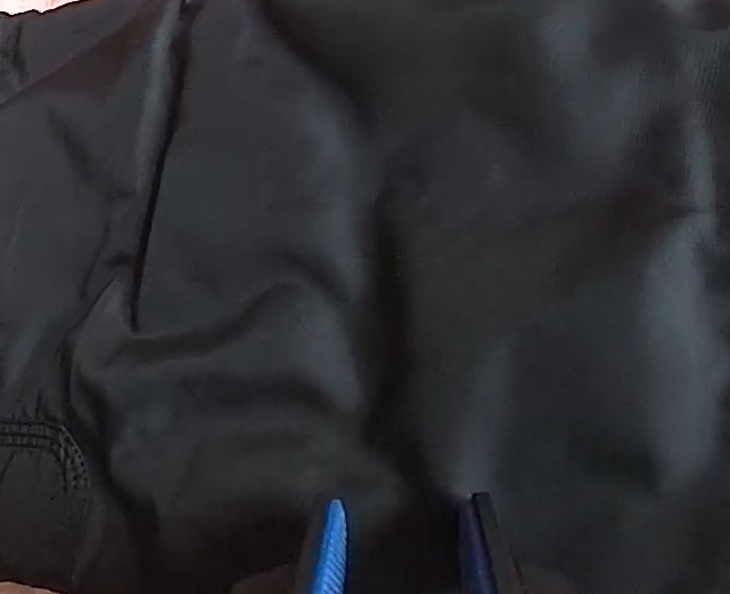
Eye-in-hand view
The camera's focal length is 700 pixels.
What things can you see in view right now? Dark fabric, gripper fingers, a bit of pale surface
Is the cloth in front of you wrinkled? Yes, it is
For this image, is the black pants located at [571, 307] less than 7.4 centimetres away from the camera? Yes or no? No
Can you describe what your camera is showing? A dark, creased piece of fabric with some stitching at the lower left fills most of the view, with my two gripper fingers at the bottom and a pale surface peeking out at the edges.
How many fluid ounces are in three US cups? 24 fluid ounces
